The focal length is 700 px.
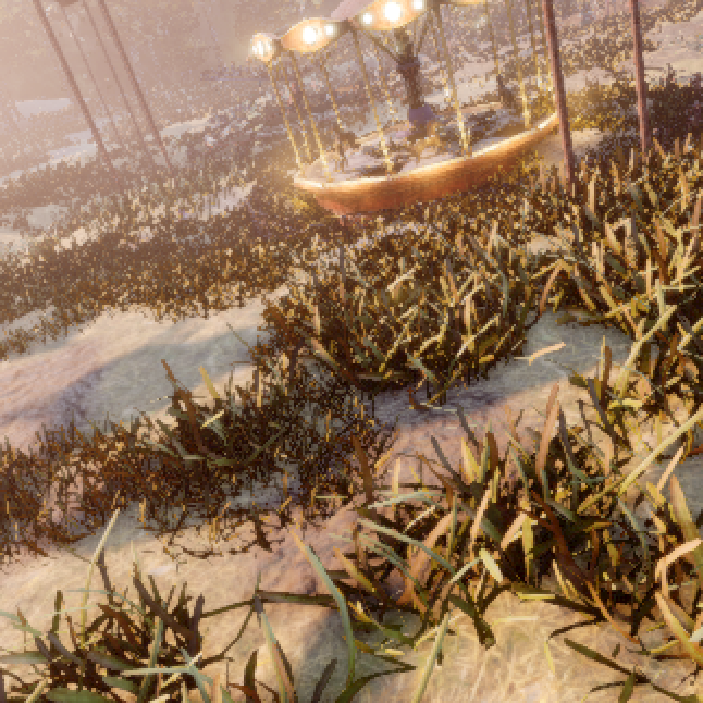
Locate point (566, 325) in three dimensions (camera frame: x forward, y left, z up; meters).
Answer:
(8.18, -2.60, 0.31)

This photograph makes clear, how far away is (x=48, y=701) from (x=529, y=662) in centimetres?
327

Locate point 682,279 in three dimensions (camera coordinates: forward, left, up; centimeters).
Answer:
(761, -373, 81)

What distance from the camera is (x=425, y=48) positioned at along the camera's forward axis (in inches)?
2472

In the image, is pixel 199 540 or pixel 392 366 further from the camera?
pixel 392 366

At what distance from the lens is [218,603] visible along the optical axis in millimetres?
5775

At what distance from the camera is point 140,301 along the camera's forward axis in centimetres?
1392

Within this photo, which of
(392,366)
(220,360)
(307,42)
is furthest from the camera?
(307,42)

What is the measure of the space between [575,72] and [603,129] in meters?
15.4

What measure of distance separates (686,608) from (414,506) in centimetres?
240

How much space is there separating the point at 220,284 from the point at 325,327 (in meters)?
5.18

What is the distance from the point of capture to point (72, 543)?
7.18m

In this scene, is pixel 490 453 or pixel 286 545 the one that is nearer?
pixel 490 453

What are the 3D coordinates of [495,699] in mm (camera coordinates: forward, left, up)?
(4242, -908, -2180)

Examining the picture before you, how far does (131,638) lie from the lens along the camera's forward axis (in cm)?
510

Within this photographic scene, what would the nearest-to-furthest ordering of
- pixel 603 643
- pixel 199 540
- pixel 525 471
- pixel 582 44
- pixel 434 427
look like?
pixel 603 643 < pixel 525 471 < pixel 199 540 < pixel 434 427 < pixel 582 44

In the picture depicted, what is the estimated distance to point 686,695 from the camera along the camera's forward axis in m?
3.88

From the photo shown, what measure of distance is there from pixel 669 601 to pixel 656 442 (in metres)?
2.34

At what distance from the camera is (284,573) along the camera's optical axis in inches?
231

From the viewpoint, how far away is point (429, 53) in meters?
59.8

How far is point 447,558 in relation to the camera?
4.79 m

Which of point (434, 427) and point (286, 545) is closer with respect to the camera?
point (286, 545)

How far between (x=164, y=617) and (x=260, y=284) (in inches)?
350
